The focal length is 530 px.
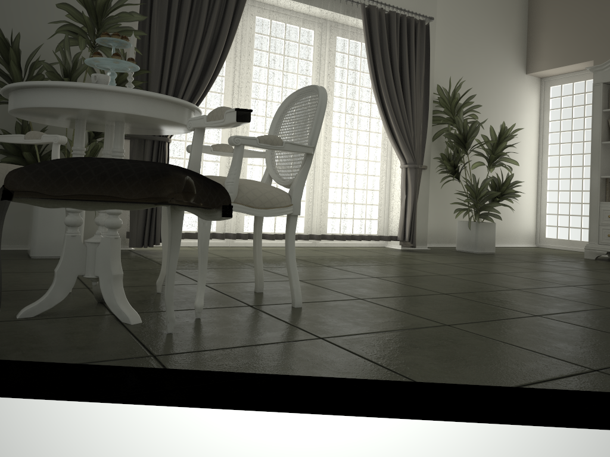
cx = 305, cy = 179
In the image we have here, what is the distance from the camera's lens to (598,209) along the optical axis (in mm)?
5945

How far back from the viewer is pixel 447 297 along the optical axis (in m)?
2.83

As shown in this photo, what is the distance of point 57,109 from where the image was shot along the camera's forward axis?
5.85 feet

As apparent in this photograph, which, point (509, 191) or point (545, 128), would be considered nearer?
point (509, 191)

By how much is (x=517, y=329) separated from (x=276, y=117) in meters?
1.53

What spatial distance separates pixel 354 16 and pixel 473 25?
7.45 ft

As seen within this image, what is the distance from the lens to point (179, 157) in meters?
4.61

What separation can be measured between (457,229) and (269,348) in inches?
193

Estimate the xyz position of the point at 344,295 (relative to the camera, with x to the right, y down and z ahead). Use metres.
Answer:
(0.21, 0.61, 2.74)

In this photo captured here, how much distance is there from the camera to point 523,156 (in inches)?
299

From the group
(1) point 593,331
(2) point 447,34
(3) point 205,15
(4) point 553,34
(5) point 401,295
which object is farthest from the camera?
(4) point 553,34

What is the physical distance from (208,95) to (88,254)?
9.62ft

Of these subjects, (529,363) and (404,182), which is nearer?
(529,363)

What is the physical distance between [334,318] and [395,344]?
1.36ft

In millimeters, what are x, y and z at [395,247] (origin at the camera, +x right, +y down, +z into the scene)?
(1043, 791, 6076)

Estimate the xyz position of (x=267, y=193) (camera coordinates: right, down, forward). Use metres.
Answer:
(-0.16, 0.06, 2.26)

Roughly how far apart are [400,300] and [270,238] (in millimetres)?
2481

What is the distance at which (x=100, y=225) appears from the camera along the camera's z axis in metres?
2.13

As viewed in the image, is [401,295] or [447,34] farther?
[447,34]

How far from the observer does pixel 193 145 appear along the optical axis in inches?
67.4

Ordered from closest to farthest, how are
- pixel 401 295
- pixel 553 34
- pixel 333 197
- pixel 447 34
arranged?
1. pixel 401 295
2. pixel 333 197
3. pixel 447 34
4. pixel 553 34

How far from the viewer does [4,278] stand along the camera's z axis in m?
2.73

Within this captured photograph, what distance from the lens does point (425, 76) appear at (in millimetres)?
5985
